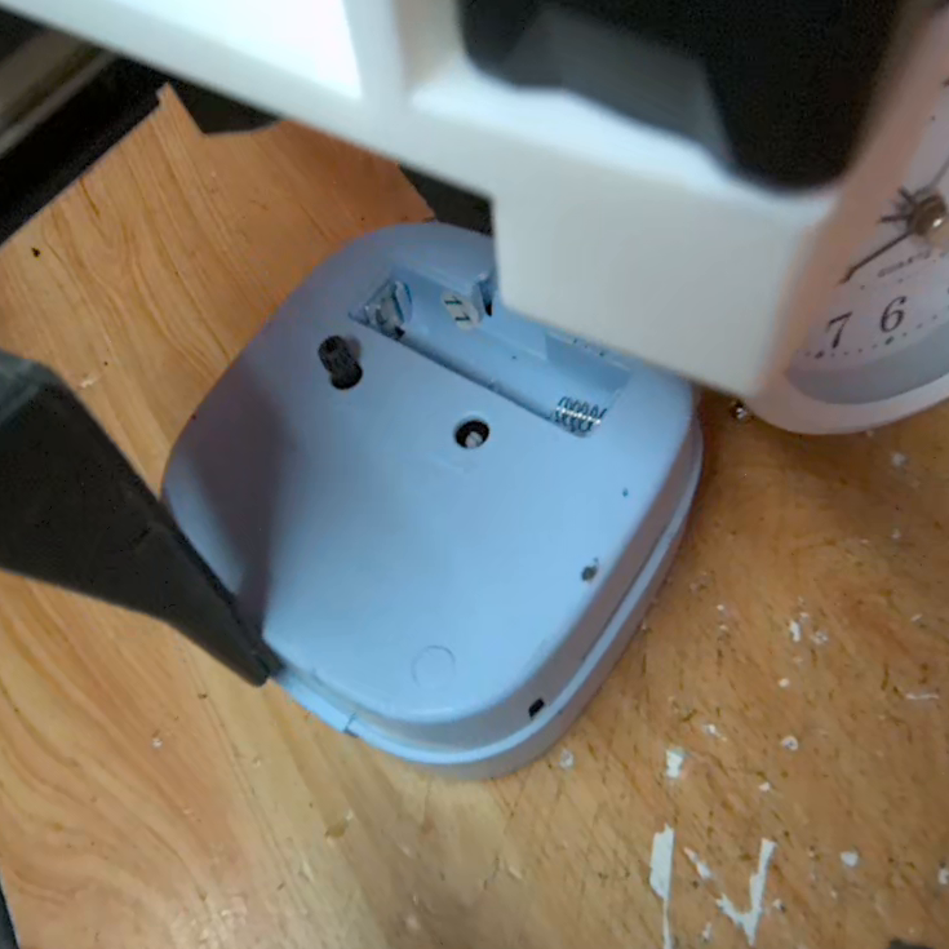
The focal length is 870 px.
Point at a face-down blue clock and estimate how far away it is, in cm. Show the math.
Location: (446, 555)
Endpoints: (236, 359), (629, 641)
Apparent span = sqrt((629 - 236)^2 + (641 - 359)^2) = 484 px
True span ≈ 8.6 cm
Distance = focal length * true span / apparent span = 870 * 8.6 / 484 = 15.5 cm
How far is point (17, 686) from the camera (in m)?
0.20
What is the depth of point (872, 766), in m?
0.16
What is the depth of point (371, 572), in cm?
14.2
